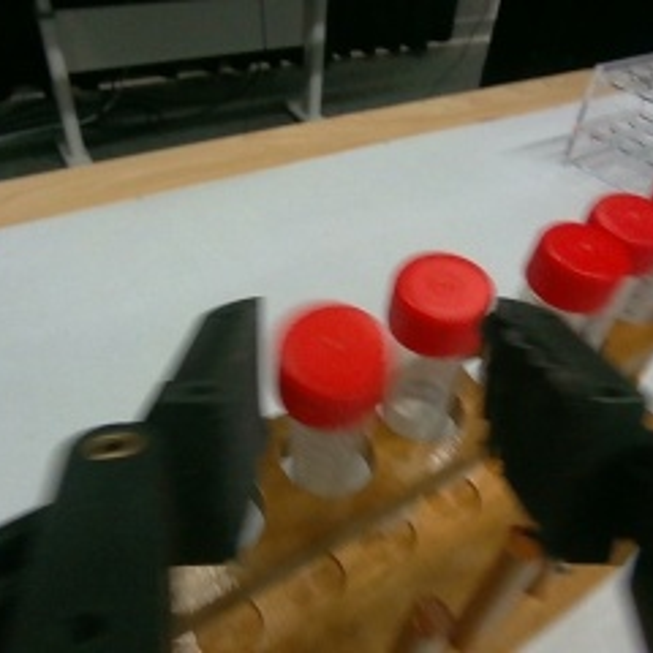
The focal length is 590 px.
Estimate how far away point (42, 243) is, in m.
0.339
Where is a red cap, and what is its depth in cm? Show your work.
Pixel: (442, 289)
Endpoints: (392, 292), (482, 315)
Size in pixels = √((482 - 392)² + (315 - 292)²) = 93 px
Actual size ≈ 1.8 cm
Distance from the camera = focal length × actual size / size in pixels = 590 × 1.8 / 93 = 11.4 cm
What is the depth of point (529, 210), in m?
0.405
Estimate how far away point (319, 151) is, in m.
0.496
